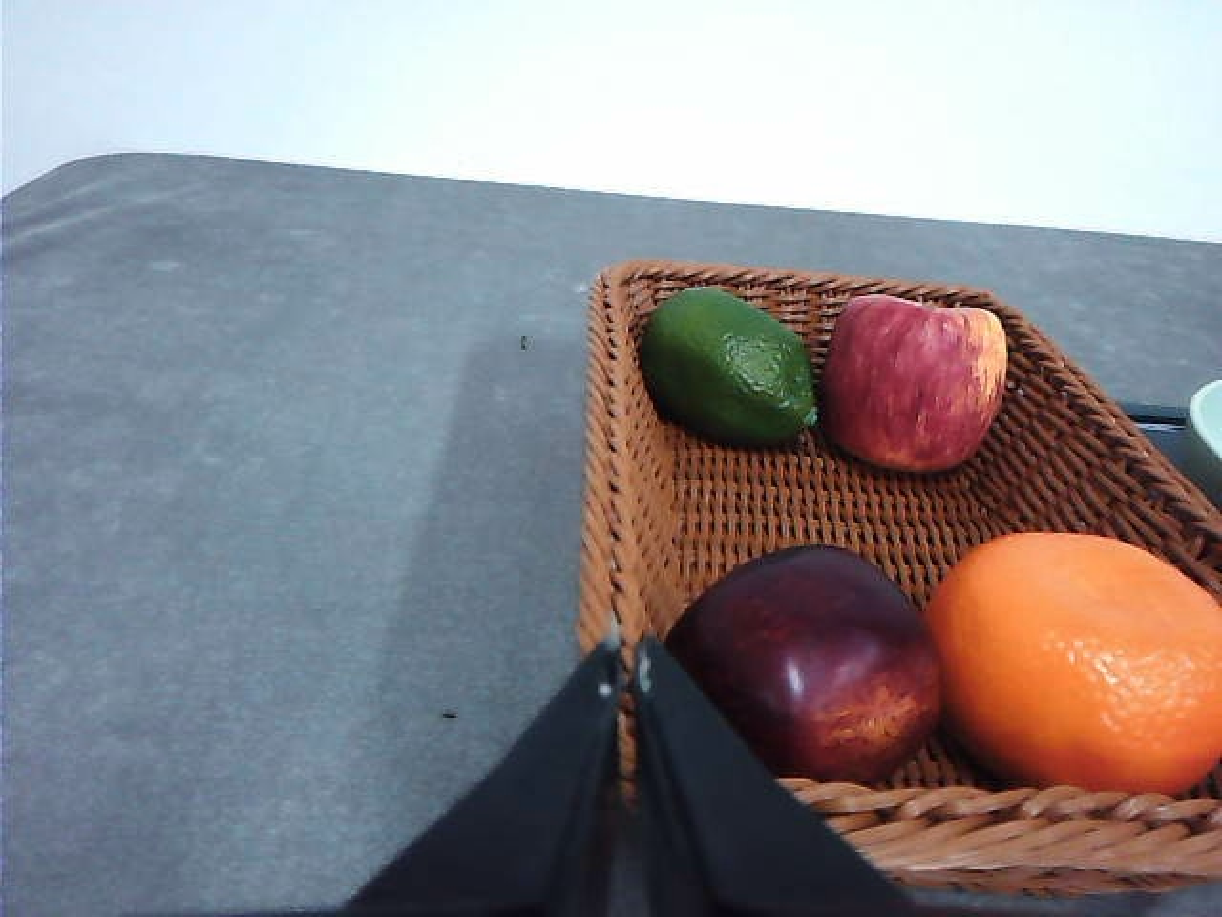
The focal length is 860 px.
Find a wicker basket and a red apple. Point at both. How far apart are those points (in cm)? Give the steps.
Wicker basket: at (680, 507), depth: about 33.3 cm
Red apple: at (913, 371), depth: about 33.0 cm
Gap in the image plane: about 10.2 cm
Depth gap = 33.3 - 33.0 = 0.3 cm
Distance = sqrt(gap in the image plane^2 + depth gap^2) = sqrt(10.2^2 + 0.3^2) = 10.2 cm
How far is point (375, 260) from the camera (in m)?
0.538
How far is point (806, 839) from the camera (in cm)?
7.7
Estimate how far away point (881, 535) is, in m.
0.333
